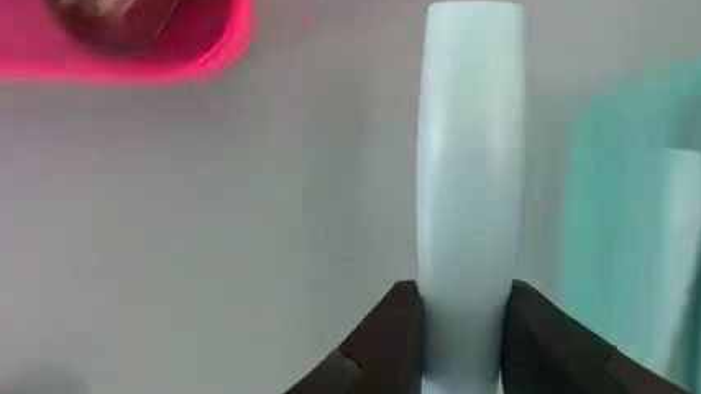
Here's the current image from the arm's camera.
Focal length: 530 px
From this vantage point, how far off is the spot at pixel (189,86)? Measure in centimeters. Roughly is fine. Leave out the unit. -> 18
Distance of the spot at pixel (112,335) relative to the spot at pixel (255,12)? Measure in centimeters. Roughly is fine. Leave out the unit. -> 12
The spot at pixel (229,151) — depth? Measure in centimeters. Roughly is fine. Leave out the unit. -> 18
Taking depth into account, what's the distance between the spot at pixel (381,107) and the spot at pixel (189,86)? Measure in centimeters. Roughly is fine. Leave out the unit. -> 6
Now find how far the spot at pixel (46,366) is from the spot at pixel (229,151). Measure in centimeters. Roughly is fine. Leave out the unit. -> 10
